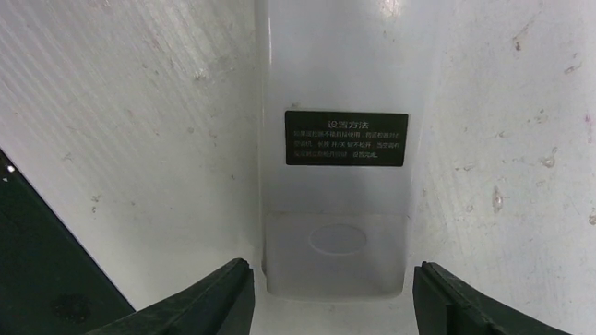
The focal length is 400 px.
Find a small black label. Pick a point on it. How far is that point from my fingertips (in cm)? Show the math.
Where the fingertips would meet: pixel (333, 267), depth ≈ 14.9 cm
Small black label: pixel (347, 137), depth ≈ 12.2 cm
Forward = object depth - fingertip depth = 12.2 - 14.9 = -2.7 cm
Right of the fingertips ≈ 0.5 cm
Down from the fingertips ≈ -4.3 cm
Straight-line distance = sqrt(forward^2 + right^2 + down^2) = sqrt((-2.7)^2 + 0.5^2 + (-4.3)^2) = 5.1 cm
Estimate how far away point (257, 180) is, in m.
0.146
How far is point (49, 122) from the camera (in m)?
0.131
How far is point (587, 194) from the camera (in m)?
0.158
